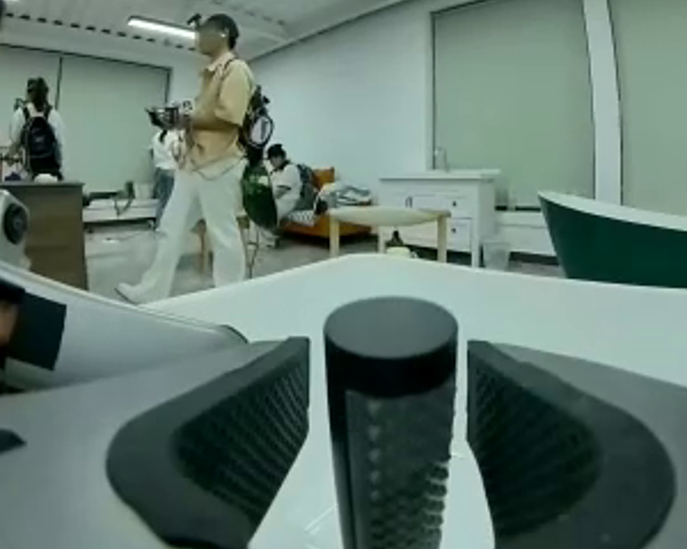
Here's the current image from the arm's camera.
Does the spot at pixel [628, 30] or the spot at pixel [324, 188] sit farther from the camera? Answer in a sentence.
Answer: Between the spot at pixel [628, 30] and the spot at pixel [324, 188], the object deeper in the scene is the spot at pixel [324, 188].
How far does the camera sit from the spot at pixel [200, 273]? No need to be exact. Answer in a sentence.
Answer: The spot at pixel [200, 273] lies at roughly 275cm from the camera.
How far away from the viewer does the spot at pixel [314, 72] sit? No need to be exact. Answer in a sentence.
Answer: The estimated depth of the spot at pixel [314, 72] from the camera is 399cm.
What depth would a depth sensor at the camera report for the spot at pixel [456, 197]? No need to be exact. Answer in a sentence.
Answer: The distance from the camera to the spot at pixel [456, 197] is 262cm.
How far from the camera would you say the spot at pixel [484, 184] is? No need to be exact. Answer in a sentence.
Answer: The camera is separated from the spot at pixel [484, 184] by 255cm.
How far away does the spot at pixel [596, 154] sit from the point where this was shot? No need to be exact. Answer in a sentence.
Answer: The distance between the camera and the spot at pixel [596, 154] comes out to 219cm.
